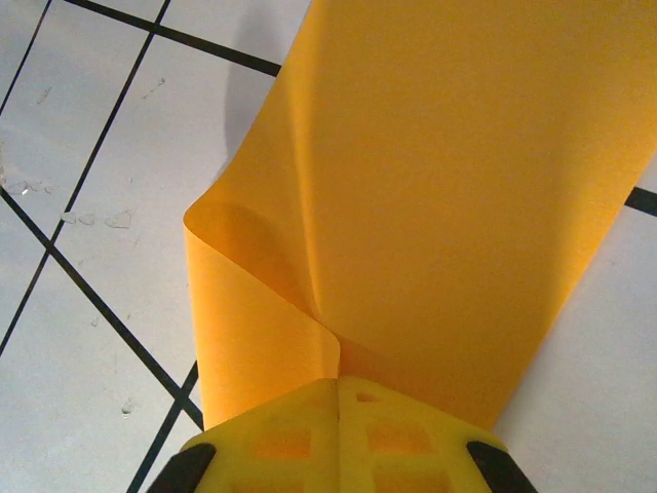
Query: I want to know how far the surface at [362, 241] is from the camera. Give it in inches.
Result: 4.0 inches
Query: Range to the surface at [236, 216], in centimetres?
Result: 12.2 centimetres
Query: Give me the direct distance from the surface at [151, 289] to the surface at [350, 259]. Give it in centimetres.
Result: 7.4 centimetres
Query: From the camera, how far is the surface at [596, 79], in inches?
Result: 3.2 inches
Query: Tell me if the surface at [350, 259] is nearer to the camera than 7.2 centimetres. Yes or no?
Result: no
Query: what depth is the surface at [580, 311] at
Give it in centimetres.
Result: 7.7 centimetres
